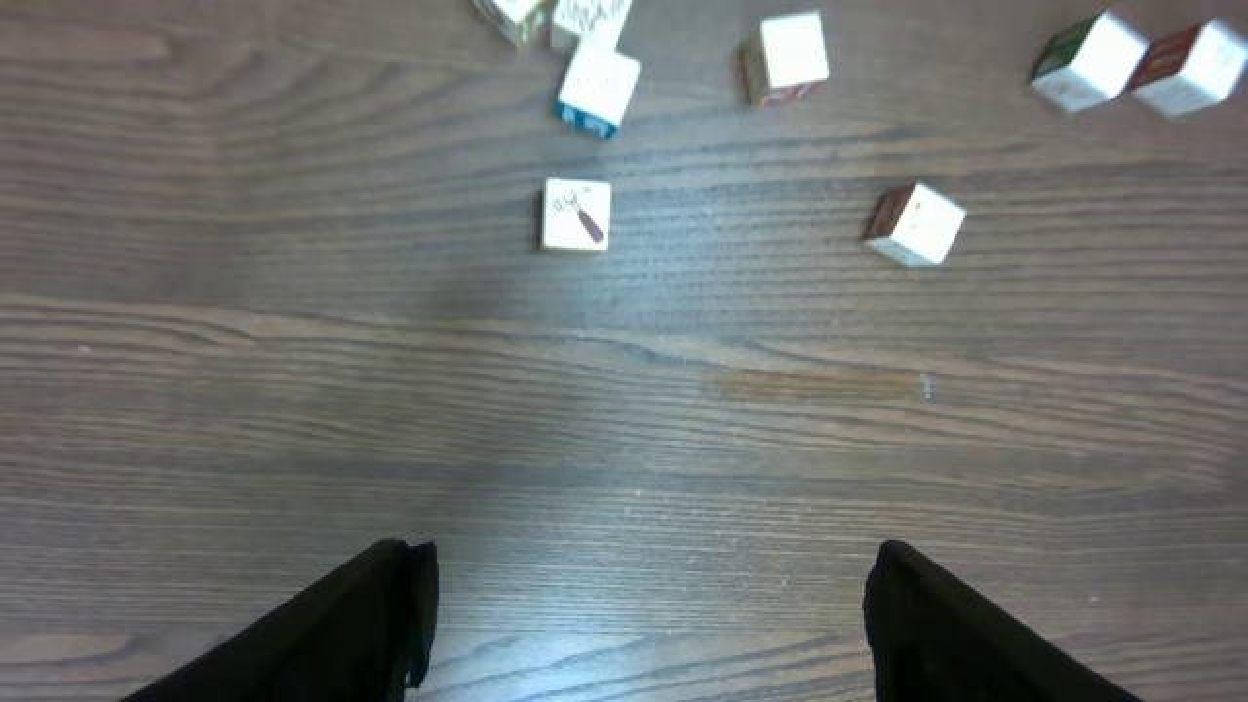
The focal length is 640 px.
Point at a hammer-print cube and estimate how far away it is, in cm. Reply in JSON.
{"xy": [1089, 59], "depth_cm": 31.7}
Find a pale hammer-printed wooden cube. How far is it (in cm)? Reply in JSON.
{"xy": [921, 217], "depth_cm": 31.2}
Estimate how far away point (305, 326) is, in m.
0.30
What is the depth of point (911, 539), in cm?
36.1
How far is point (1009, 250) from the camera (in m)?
0.35
